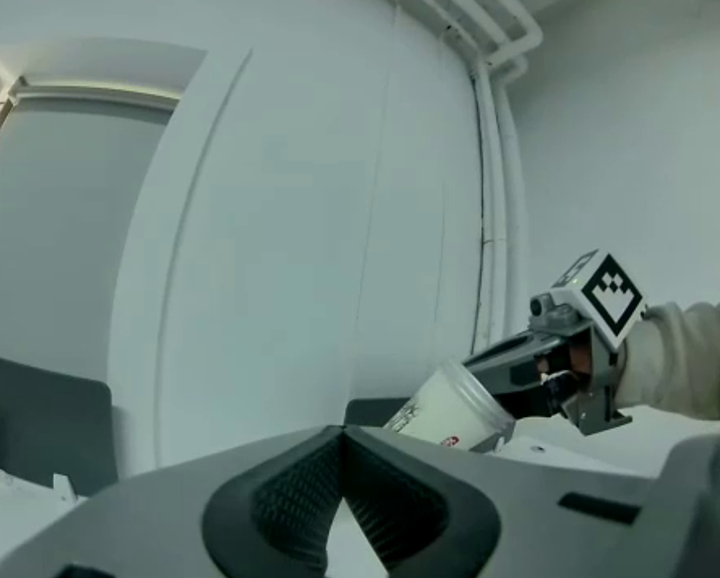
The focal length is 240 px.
The scene depth at the point at (505,380) is 19.2 centimetres.
The point at (346,163) sits 63.6 centimetres from the camera.
The range from the camera to the point at (532,392) is 19.9 centimetres.
Straight-line distance, the point at (338,533) to the point at (532,392): 44.0 centimetres.
The scene depth at the point at (550,458) is 66.6 centimetres.
